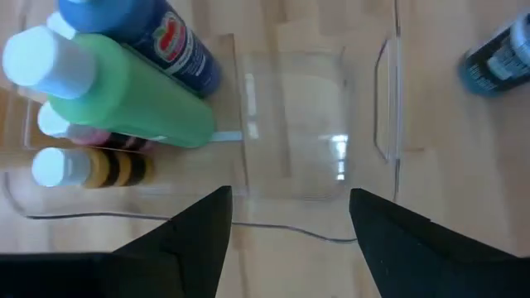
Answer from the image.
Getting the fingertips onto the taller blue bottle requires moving 79 mm to the left, 72 mm up and 66 mm forward.
